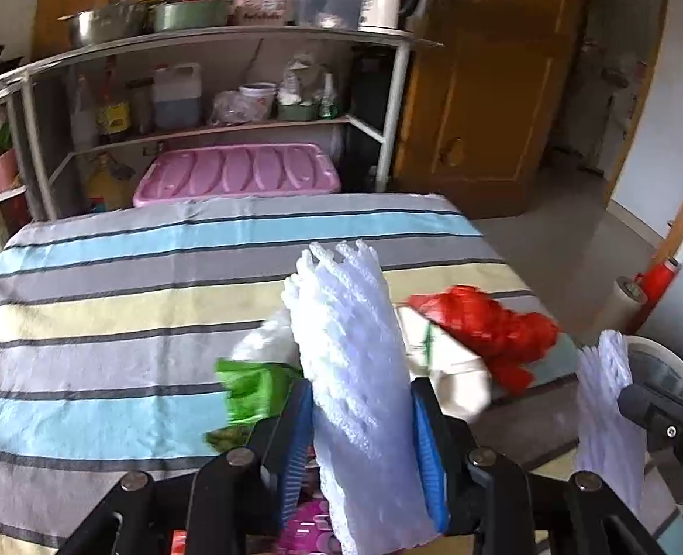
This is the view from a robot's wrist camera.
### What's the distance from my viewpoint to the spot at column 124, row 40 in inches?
21.8 in.

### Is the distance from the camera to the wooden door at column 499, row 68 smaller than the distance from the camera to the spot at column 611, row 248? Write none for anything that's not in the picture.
Yes.

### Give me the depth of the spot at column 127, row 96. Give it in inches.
34.4 in.

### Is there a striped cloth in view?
Yes.

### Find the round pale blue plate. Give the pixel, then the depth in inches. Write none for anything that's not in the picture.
none

